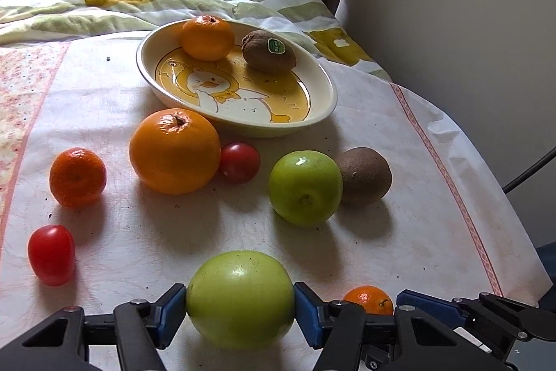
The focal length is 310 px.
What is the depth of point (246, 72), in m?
0.303
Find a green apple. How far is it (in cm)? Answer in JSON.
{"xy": [239, 297], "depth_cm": 12.3}
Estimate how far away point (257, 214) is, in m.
0.220
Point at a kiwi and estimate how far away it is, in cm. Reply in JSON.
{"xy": [364, 168], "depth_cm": 22.6}
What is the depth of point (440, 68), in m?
0.737
